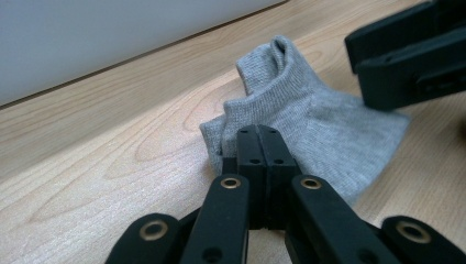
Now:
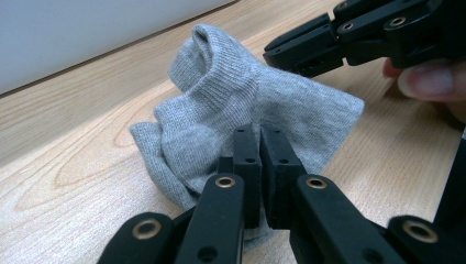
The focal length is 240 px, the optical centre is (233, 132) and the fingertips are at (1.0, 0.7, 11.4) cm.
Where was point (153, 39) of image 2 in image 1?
[210, 33]
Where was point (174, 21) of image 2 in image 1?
[228, 18]
